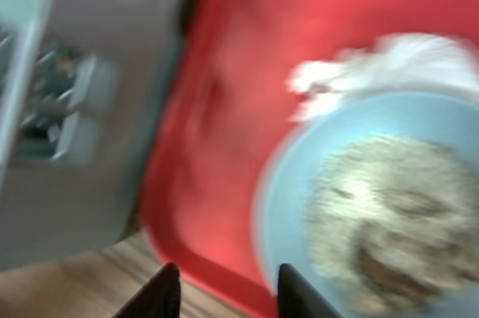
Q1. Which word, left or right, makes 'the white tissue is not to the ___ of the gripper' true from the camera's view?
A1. Left.

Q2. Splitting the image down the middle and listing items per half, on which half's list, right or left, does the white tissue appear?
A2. Right.

